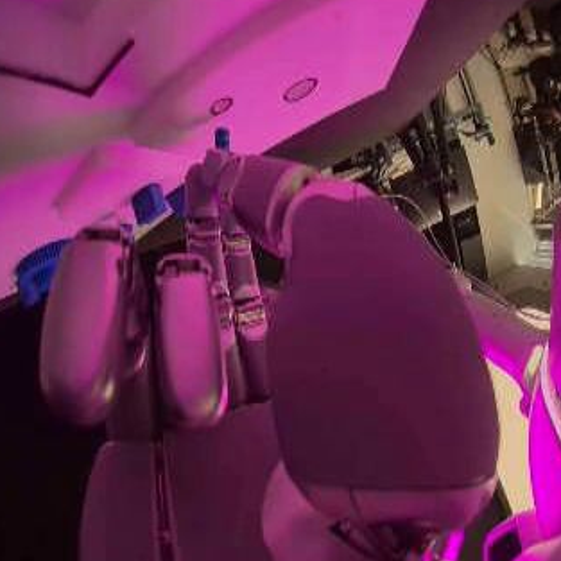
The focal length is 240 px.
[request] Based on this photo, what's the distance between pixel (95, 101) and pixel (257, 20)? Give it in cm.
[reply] 6.3 cm.
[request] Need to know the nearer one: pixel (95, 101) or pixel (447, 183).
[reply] Pixel (95, 101).
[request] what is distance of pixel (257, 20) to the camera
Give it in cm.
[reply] 6.8 cm.
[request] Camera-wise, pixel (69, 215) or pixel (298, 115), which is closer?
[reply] Pixel (69, 215).
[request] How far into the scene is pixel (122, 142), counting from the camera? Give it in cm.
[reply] 9.3 cm.
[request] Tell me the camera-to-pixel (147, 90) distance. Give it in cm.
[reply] 7.4 cm.
